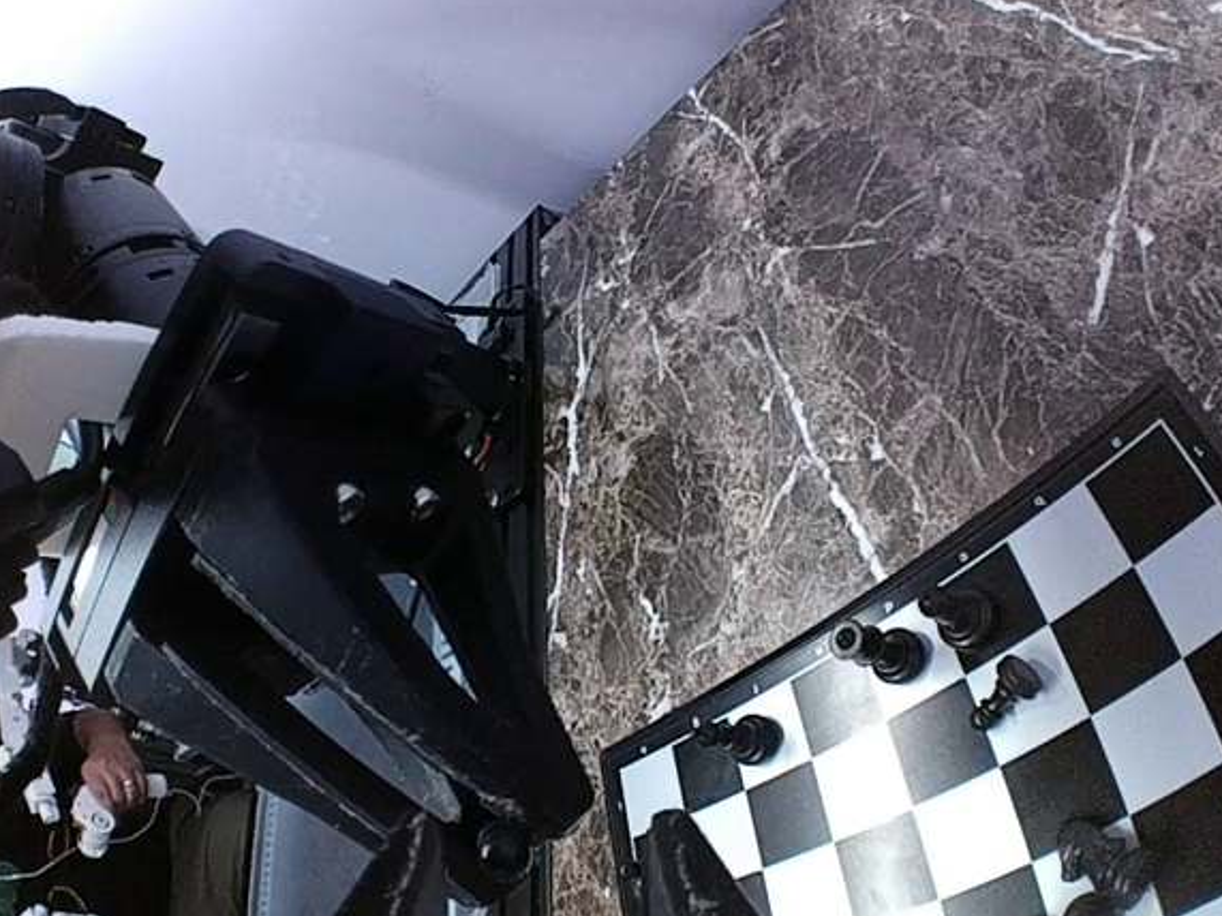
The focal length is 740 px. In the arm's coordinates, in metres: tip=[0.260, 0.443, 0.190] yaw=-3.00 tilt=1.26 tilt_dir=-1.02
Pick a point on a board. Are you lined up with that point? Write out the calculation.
Board: at (895, 829)
Spot straight below the gripper: (967, 840)
Offset right in the picture ≈ -0.024 m
Offset up in the picture ≈ 0.009 m
Picture right, in the arm's axes = (cos(yaw), sin(yaw)) = (cos(-3.00), sin(-3.00)) = (-0.990, -0.141)
Picture up, in the arm's axes = (-sin(yaw), cos(yaw)) = (0.141, -0.990)
Move = offset right × picture right + offset up × picture up = -0.024 × (-0.990, -0.141) + 0.009 × (0.141, -0.990) = (0.025, -0.006) m
Target = tip + move = (0.260, 0.443) + (0.025, -0.006) = (0.285, 0.437) m
Length of the move = √(0.025² + (-0.006)²) = 0.026 m
Lined up (within 0.02 m)? 0.026 ≥ 0.02, so no
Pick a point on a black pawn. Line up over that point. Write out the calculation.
Black pawn: at (1019, 683)
Spot straight below the gripper: (967, 840)
Offset right in the picture ≈ 0.030 m
Offset up in the picture ≈ 0.039 m
Picture right, in the arm's axes = (cos(yaw), sin(yaw)) = (cos(-3.00), sin(-3.00)) = (-0.990, -0.141)
Picture up, in the arm's axes = (-sin(yaw), cos(yaw)) = (0.141, -0.990)
Move = offset right × picture right + offset up × picture up = 0.030 × (-0.990, -0.141) + 0.039 × (0.141, -0.990) = (-0.024, -0.043) m
Target = tip + move = (0.260, 0.443) + (-0.024, -0.043) = (0.236, 0.400) m
Length of the move = √((-0.024)² + (-0.043)²) = 0.049 m
Lined up before moving (within 0.02 m)? 0.049 ≥ 0.02, so no
